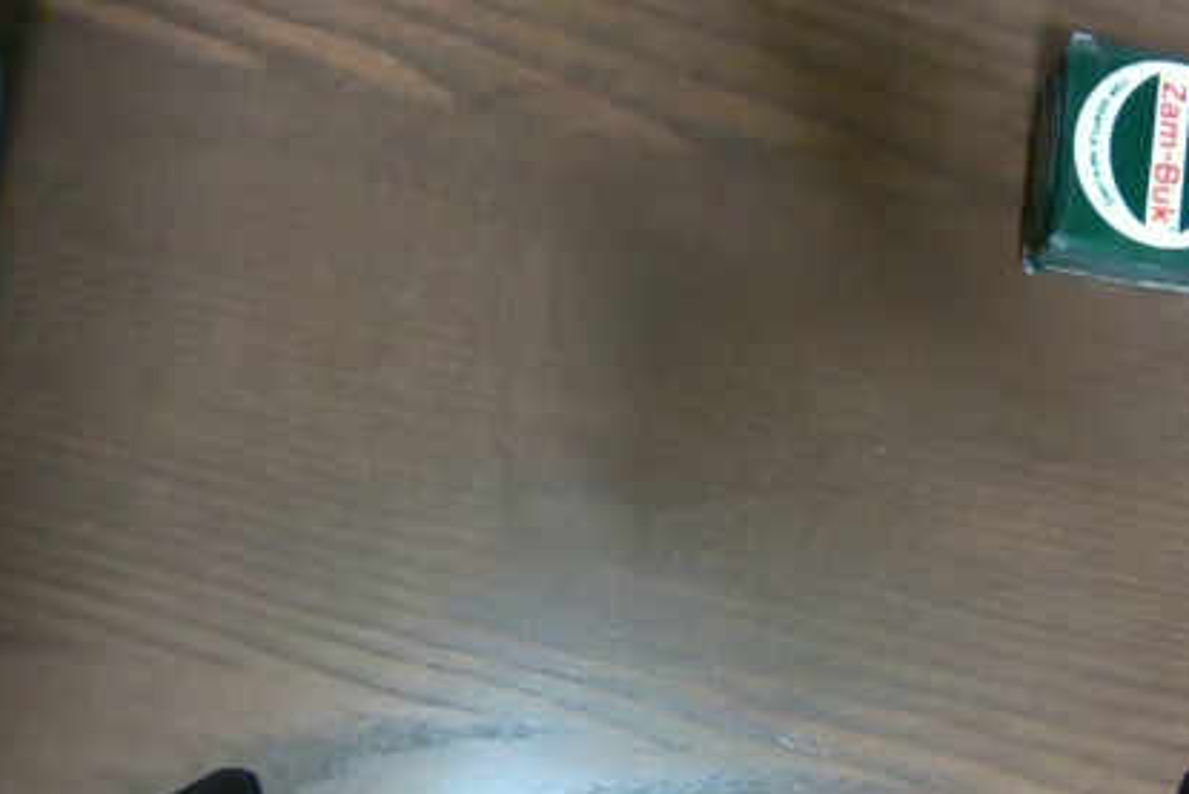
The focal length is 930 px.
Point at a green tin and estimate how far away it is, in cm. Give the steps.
Pixel: (1150, 139)
Endpoints: (1134, 281), (1164, 54)
Size in pixels = √((1164 − 1134)² + (281 − 54)²) = 229 px
Actual size ≈ 6.5 cm
Depth = focal length × actual size ÷ size in pixels = 930 × 6.5 ÷ 229 = 26.4 cm
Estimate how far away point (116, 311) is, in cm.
28.2
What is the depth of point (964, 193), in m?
0.290
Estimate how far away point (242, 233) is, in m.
0.284
